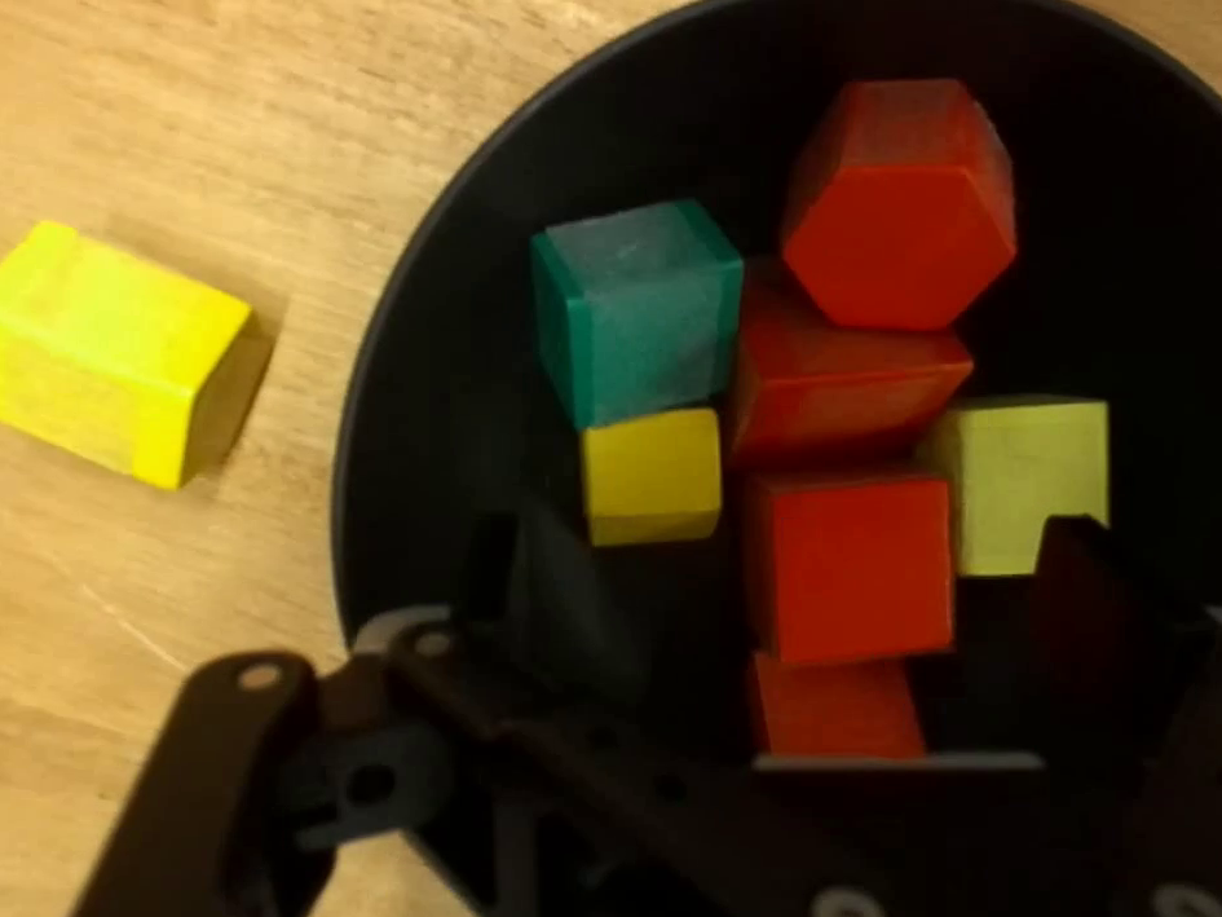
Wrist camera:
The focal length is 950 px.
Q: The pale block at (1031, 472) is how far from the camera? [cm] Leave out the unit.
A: 18.4
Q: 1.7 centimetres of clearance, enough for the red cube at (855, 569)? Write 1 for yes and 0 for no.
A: 0
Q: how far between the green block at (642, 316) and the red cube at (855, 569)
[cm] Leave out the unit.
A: 6.3
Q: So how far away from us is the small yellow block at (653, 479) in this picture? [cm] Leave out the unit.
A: 19.1
